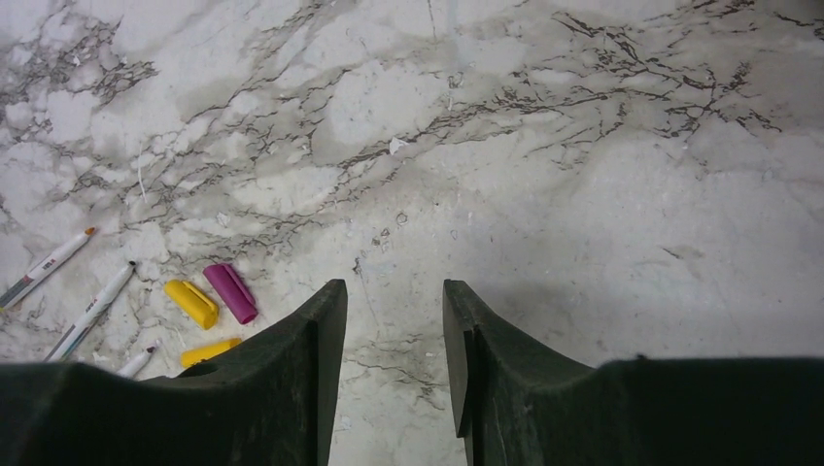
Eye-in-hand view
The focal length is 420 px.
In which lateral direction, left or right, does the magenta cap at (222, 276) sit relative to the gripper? My answer: left.
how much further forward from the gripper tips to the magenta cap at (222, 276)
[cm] Around 6.0 cm to go.
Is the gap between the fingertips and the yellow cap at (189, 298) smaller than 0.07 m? No
